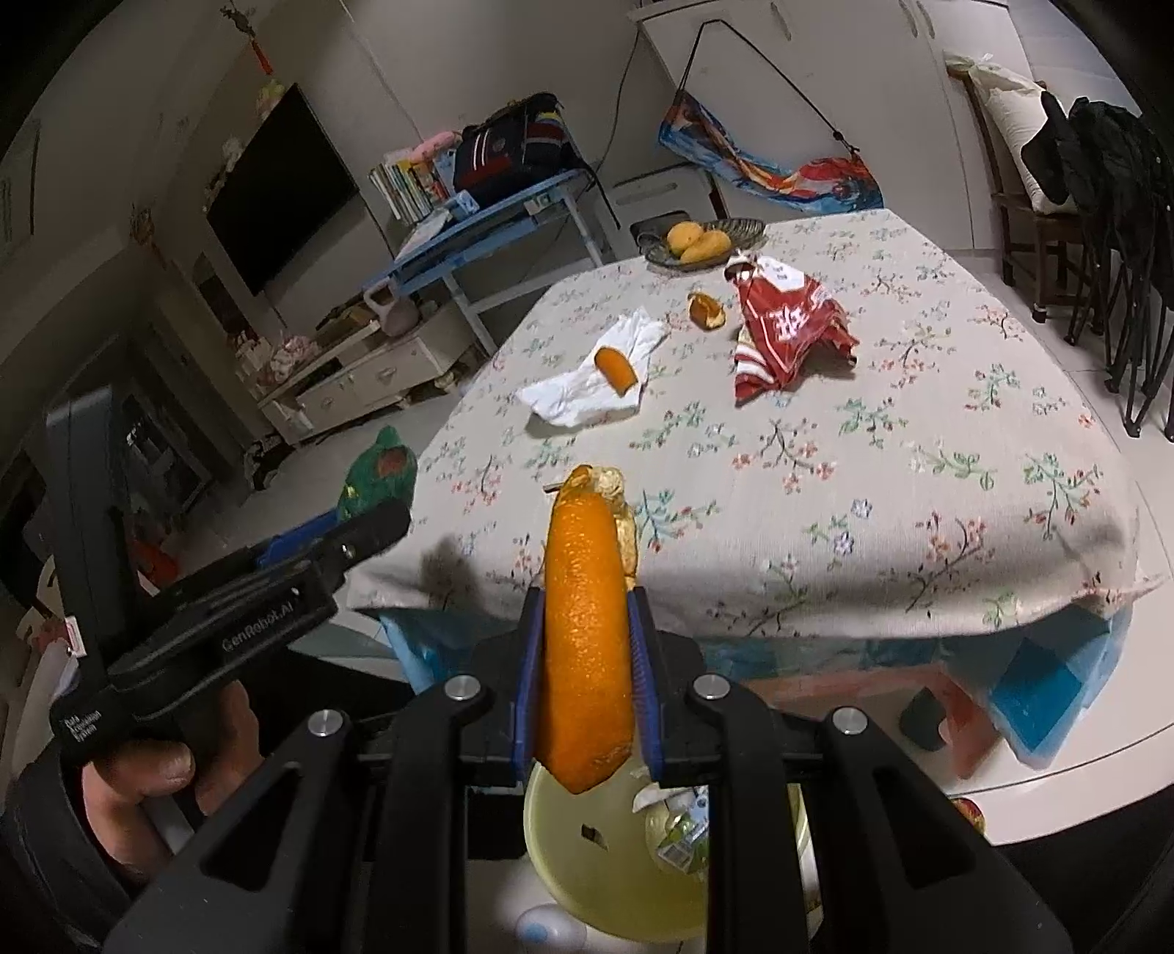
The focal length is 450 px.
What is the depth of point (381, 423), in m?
1.93
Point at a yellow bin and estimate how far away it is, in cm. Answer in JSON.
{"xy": [588, 865], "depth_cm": 29.2}
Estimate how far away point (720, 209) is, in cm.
110.4
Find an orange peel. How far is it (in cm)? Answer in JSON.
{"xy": [588, 644], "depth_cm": 9.6}
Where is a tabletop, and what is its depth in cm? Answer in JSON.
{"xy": [918, 468], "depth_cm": 16.3}
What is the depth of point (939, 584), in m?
0.15
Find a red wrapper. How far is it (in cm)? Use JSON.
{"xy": [789, 334], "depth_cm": 26.7}
